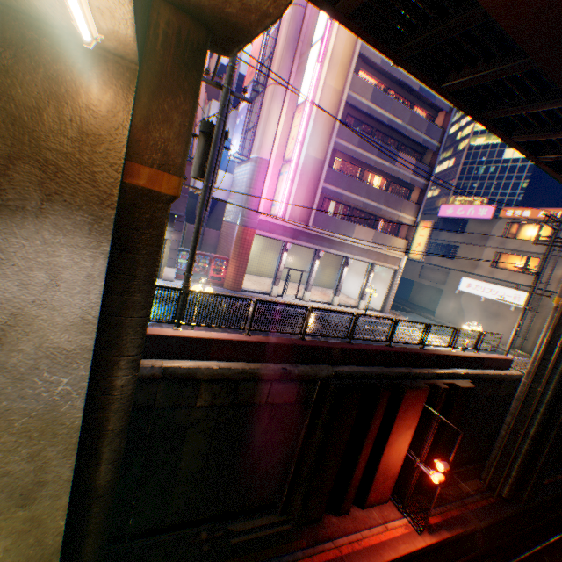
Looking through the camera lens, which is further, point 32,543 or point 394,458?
point 394,458

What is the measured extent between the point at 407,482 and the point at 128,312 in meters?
15.1

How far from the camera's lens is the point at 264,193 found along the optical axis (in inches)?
730

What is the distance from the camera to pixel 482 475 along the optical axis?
16.2m

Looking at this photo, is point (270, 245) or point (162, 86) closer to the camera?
point (162, 86)

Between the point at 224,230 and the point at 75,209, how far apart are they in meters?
18.5

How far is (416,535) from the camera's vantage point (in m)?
11.8

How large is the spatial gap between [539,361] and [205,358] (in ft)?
55.4

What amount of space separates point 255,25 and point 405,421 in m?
13.9

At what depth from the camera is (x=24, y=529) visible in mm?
5012

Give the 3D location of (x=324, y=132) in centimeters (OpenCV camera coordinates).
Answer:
(301, -1031, 1947)

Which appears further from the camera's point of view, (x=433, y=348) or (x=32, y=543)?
(x=433, y=348)

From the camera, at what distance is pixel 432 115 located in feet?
79.7

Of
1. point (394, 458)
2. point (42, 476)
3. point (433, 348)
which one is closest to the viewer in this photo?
point (42, 476)

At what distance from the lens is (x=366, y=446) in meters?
11.4

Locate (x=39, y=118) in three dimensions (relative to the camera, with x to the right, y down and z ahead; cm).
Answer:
(-323, -218, 376)

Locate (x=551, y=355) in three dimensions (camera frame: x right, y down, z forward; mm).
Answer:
(13881, 3802, 14398)

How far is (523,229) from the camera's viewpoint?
2658cm

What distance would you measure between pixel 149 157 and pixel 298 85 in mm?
17267

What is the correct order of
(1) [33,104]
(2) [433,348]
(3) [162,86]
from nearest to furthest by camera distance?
(1) [33,104], (3) [162,86], (2) [433,348]

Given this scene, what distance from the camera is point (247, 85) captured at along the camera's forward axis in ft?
63.6

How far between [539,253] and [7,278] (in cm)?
3391

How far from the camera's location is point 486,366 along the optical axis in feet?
51.6
